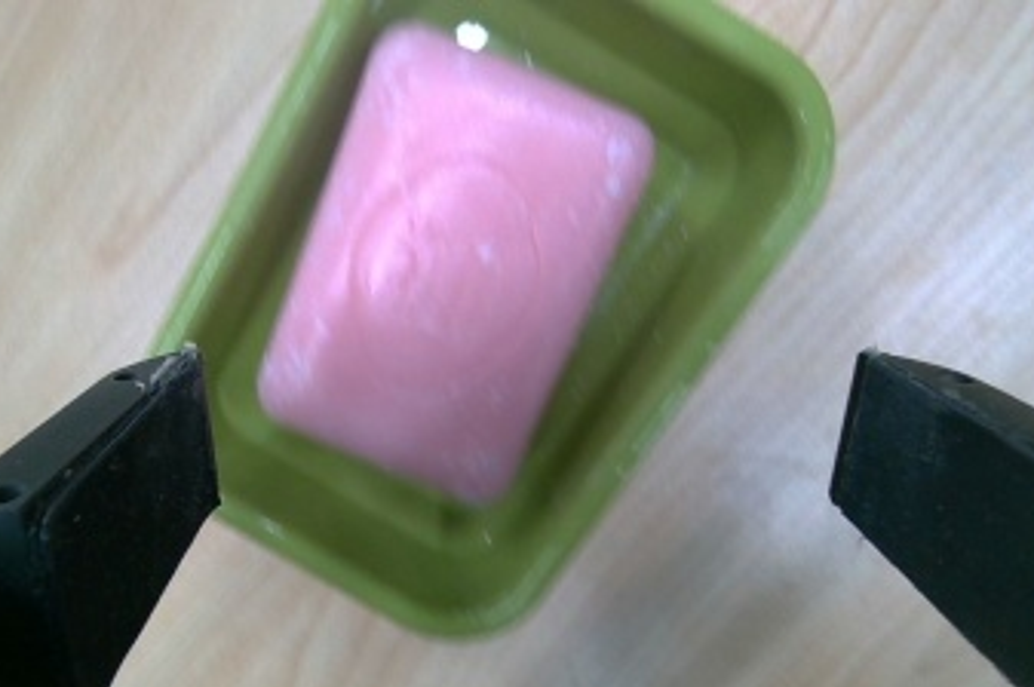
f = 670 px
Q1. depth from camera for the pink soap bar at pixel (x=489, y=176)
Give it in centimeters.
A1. 11.3

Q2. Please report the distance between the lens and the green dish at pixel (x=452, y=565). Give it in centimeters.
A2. 15.0

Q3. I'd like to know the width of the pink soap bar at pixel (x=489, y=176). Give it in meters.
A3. 0.050

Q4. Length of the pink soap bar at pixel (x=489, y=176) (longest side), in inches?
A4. 2.9

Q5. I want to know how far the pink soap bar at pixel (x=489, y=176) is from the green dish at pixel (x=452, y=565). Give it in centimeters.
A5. 8.6

